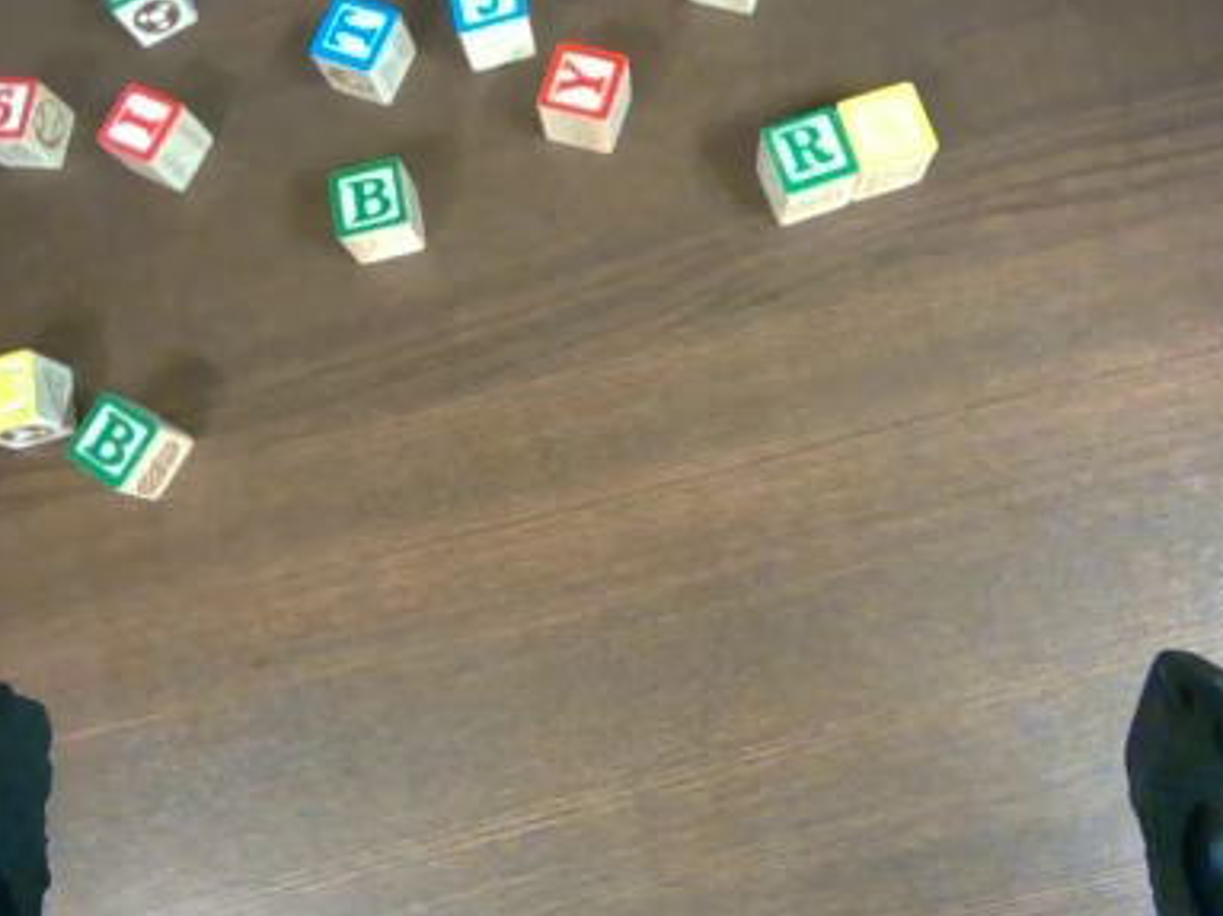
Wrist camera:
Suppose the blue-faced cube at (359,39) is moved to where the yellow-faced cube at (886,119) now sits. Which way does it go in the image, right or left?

Right.

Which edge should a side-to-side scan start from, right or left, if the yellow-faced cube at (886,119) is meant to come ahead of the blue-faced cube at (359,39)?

Right.

